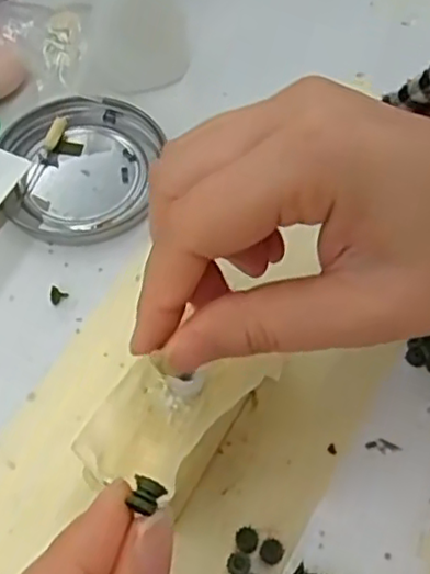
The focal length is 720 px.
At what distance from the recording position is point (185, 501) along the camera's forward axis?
0.253 metres

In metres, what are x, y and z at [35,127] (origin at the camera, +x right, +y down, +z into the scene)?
(-0.085, -0.075, 0.333)

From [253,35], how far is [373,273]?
0.246 meters

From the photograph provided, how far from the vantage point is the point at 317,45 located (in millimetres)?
389

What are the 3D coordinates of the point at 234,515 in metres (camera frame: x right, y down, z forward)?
(0.006, 0.078, 0.251)

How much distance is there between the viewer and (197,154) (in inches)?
8.03

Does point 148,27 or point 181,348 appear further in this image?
point 148,27

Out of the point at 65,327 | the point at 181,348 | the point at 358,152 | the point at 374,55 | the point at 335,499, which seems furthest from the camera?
the point at 374,55

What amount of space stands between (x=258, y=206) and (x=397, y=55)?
24.1 centimetres

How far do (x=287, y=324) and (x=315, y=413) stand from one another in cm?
8.3

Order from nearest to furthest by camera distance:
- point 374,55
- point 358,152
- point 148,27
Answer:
point 358,152 < point 148,27 < point 374,55

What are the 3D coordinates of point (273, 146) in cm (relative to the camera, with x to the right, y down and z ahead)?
(1.5, -3.5, 18.0)

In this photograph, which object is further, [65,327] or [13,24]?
[13,24]

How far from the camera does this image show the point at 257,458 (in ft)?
0.862

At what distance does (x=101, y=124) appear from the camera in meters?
0.342

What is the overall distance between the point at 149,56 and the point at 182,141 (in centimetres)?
14.2

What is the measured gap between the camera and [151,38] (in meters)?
0.328

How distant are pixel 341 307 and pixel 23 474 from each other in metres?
0.134

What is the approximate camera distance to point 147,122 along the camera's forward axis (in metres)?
0.332

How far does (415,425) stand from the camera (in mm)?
270

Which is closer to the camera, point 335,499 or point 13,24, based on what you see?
point 335,499

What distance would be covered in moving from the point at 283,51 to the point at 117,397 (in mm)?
240

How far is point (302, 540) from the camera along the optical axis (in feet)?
0.816
